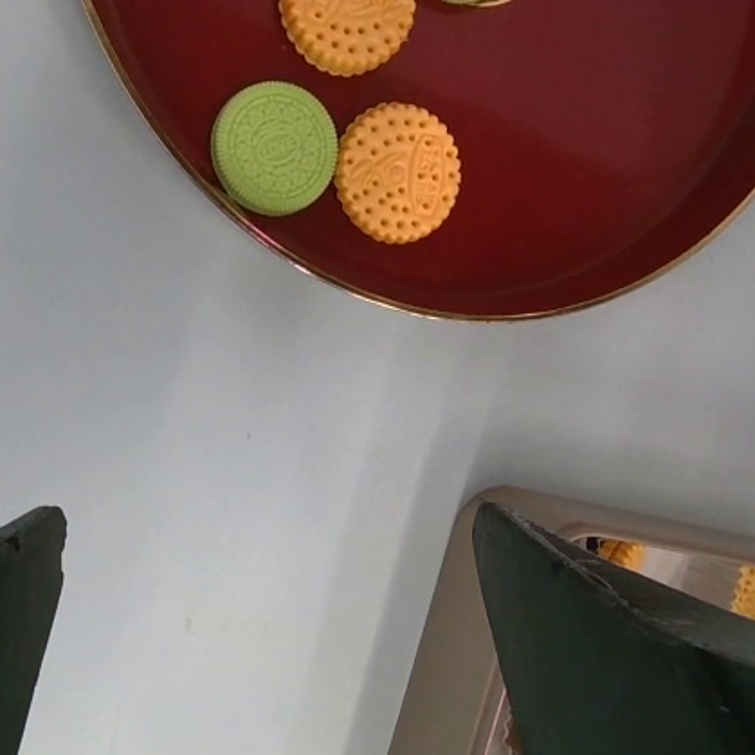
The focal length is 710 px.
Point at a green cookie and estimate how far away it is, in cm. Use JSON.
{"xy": [276, 139], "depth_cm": 24.4}
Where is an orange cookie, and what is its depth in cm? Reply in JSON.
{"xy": [400, 172], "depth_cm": 25.2}
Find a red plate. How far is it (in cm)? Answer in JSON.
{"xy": [617, 125], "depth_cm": 27.8}
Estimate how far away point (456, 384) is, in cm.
28.6
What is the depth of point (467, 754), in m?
0.255
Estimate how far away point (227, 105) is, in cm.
23.8
